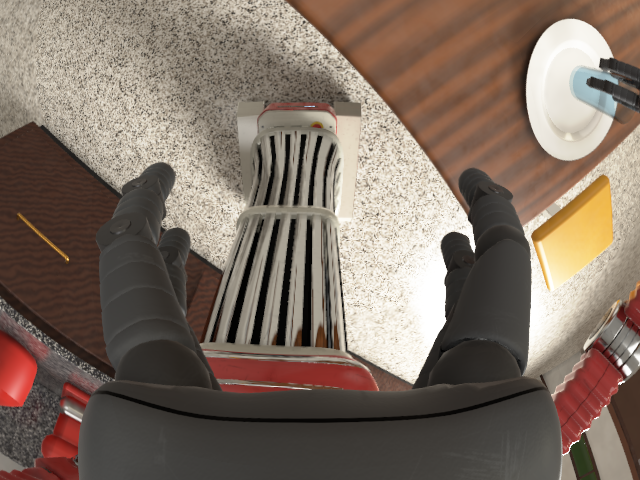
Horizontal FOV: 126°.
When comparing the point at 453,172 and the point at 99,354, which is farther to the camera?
the point at 99,354

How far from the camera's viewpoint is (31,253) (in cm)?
74.5

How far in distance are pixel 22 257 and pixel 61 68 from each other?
0.972 meters

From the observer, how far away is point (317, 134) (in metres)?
0.943

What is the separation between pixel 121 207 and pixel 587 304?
3532 millimetres

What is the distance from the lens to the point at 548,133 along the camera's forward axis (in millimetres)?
391

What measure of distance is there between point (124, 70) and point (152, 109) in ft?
0.821

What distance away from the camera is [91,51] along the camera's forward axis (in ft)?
2.856

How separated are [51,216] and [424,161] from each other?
1726 millimetres

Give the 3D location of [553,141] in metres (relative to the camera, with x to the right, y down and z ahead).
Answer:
(0.434, -0.183, 0.399)

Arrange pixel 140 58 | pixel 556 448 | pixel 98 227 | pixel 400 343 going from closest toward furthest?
1. pixel 556 448
2. pixel 140 58
3. pixel 98 227
4. pixel 400 343

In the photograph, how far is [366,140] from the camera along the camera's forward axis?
1.222 metres

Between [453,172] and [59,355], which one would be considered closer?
[453,172]

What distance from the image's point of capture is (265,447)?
0.026 meters

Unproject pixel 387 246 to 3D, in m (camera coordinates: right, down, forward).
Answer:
(0.370, 0.036, 1.573)

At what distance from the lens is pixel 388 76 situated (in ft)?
1.224

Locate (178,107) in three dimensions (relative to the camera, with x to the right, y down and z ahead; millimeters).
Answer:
(-628, -588, 1100)

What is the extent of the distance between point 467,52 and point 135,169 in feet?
4.894

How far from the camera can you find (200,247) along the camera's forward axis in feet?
5.130

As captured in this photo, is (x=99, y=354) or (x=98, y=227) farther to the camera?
(x=98, y=227)

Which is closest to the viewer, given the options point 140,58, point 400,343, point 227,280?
point 227,280

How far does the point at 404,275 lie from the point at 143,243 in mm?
1744

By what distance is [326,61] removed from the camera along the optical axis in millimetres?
1017
